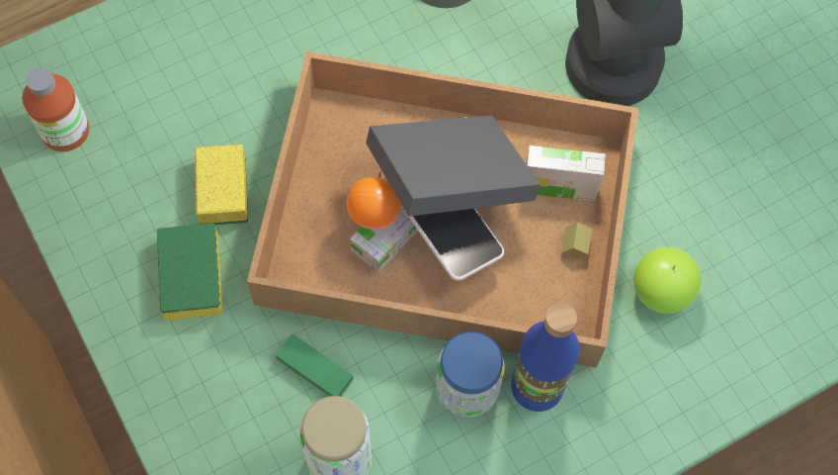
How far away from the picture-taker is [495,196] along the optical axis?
1.43m

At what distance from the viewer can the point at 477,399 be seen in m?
1.37

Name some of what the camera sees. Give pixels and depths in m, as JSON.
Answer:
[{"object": "sponge", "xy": [189, 271], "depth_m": 1.470}, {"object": "jar", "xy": [469, 374], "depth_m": 1.357}]

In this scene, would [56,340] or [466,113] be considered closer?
[466,113]

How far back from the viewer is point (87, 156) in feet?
5.12

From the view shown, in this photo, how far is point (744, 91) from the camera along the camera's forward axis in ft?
5.29

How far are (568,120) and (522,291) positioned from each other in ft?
0.72

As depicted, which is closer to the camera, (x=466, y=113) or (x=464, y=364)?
(x=464, y=364)

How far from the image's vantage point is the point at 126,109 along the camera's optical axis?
158.7cm

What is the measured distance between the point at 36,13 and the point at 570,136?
0.86 meters

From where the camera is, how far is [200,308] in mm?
1455

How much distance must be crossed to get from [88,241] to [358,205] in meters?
0.33

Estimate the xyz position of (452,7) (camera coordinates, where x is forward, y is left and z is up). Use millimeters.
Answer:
(1652, -42, 295)

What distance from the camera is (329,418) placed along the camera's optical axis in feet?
4.20

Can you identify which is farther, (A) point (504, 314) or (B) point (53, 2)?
(B) point (53, 2)

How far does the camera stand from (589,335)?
58.18 inches

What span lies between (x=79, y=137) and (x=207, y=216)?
0.20 metres

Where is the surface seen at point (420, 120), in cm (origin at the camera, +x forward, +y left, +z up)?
(158.4, -0.2, 14.4)
